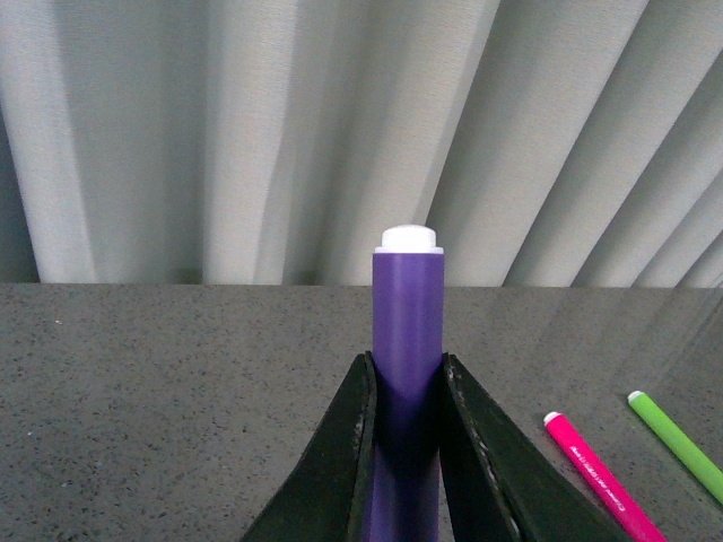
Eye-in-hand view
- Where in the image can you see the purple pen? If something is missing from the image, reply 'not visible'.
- (407, 340)
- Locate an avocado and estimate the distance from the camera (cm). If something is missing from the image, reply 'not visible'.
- not visible
